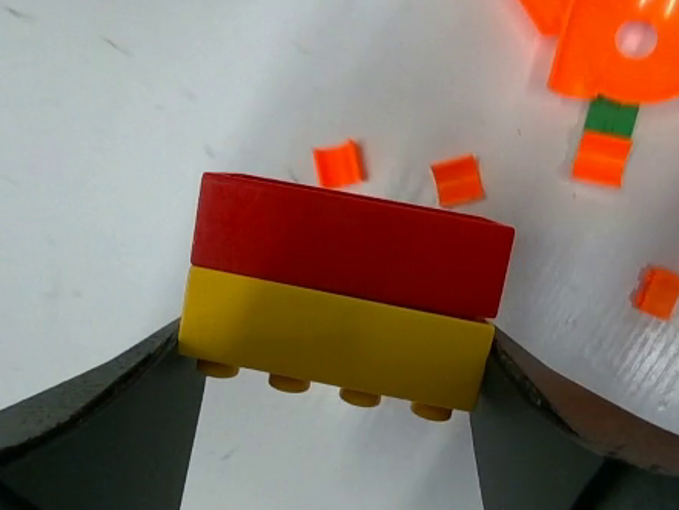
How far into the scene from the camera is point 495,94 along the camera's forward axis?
21.9 centimetres

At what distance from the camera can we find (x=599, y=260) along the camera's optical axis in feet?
0.685

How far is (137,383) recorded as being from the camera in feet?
0.337

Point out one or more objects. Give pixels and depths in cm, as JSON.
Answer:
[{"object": "stacked red-and-yellow legos", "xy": [352, 248], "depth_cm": 11.9}]

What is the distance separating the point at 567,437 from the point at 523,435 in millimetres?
20

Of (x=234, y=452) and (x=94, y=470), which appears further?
(x=234, y=452)

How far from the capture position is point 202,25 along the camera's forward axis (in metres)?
0.254

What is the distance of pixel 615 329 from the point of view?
8.17 inches

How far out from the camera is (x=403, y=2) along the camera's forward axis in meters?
0.228

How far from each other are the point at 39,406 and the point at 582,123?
7.49 inches

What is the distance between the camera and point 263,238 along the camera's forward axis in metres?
0.120

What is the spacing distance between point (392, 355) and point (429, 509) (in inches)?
5.31

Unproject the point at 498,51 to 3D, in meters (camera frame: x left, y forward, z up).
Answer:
(-0.058, 0.218, 0.074)

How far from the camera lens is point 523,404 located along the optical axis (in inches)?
3.78

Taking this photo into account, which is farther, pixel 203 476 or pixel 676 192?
pixel 203 476

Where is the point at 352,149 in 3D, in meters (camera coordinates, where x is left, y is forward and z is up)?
(-0.005, 0.230, 0.040)

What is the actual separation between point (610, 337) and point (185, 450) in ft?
0.497

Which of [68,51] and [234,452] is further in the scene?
[68,51]
